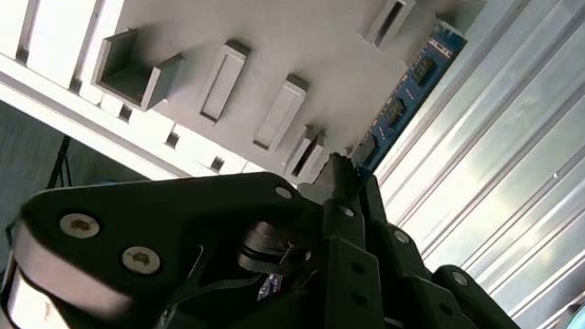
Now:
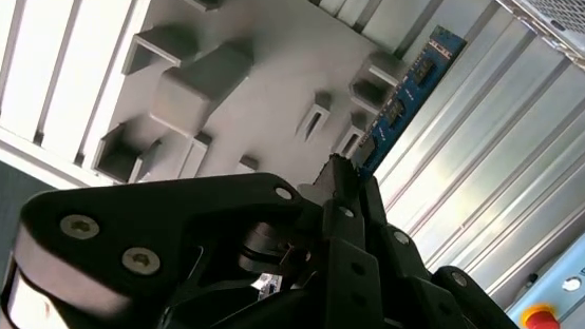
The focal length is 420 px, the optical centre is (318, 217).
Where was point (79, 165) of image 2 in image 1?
[76, 92]
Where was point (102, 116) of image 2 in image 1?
[106, 23]
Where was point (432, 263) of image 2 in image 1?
[515, 221]
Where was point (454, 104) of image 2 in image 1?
[570, 2]
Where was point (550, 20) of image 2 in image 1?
out of view
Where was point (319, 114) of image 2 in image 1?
[399, 6]
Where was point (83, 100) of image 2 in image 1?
out of view
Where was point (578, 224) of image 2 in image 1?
out of view
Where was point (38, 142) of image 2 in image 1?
[22, 61]
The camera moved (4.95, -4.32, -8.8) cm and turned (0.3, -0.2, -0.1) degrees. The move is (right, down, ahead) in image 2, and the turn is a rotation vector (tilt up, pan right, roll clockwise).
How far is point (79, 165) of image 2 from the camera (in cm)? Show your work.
Match in image 1: (76, 92)
Lens distortion: small
With the camera's turn undone = (76, 92) rotated by (-0.3, 0.2, 0.1) degrees = (79, 94)
Shift in y = 94 - 165 = -71 px
Pixels from centre = 94 - 217 = -123 px
Depth = (focal length * move down - pixels from centre * move ahead) / shift = (420 * (-4.32) - (-123) * (-8.8)) / (-71) = (-1814.4 - 1082.4) / (-71) = -2896.8 / (-71) = 40.8 cm
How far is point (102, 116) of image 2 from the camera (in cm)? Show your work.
Match in image 1: (106, 23)
Lens distortion: small
With the camera's turn undone = (106, 23) rotated by (-0.3, 0.2, 0.1) degrees = (109, 26)
Shift in y = 26 - 116 = -90 px
Pixels from centre = 26 - 217 = -191 px
Depth = (focal length * move down - pixels from centre * move ahead) / shift = (420 * (-4.32) - (-191) * (-8.8)) / (-90) = (-1814.4 - 1680.8) / (-90) = -3495.2 / (-90) = 38.8 cm
